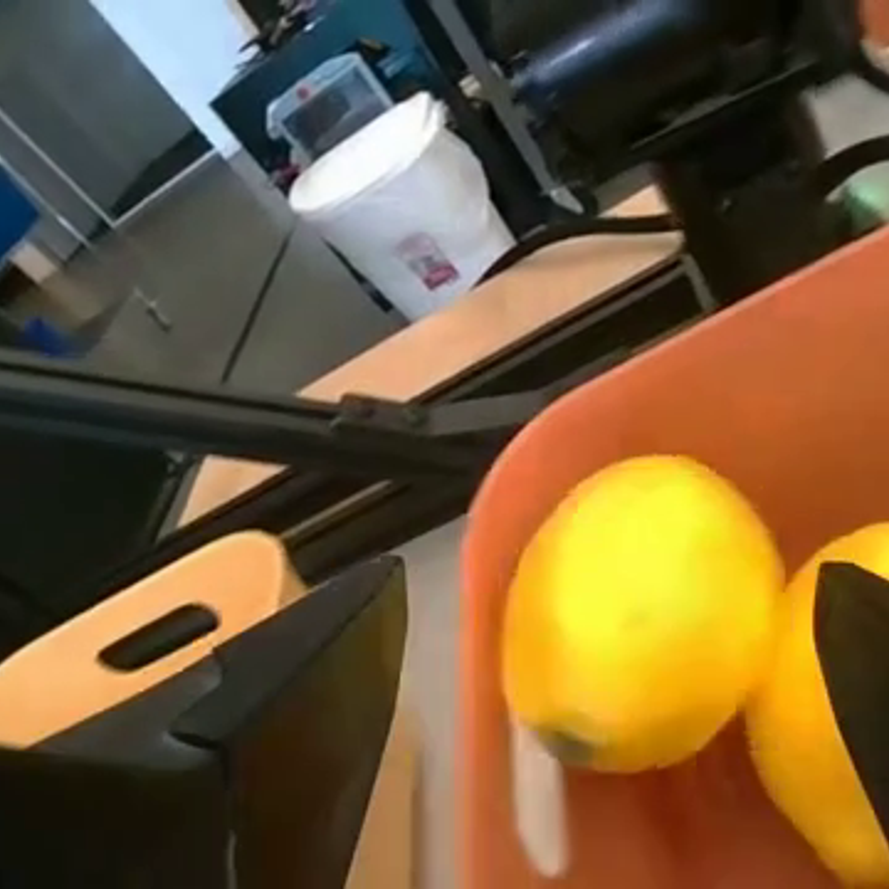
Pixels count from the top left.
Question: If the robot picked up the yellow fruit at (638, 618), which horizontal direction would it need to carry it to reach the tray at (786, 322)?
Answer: right

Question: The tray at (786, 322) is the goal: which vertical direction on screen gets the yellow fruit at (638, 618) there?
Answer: up

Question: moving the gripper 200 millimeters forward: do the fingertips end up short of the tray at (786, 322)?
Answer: no

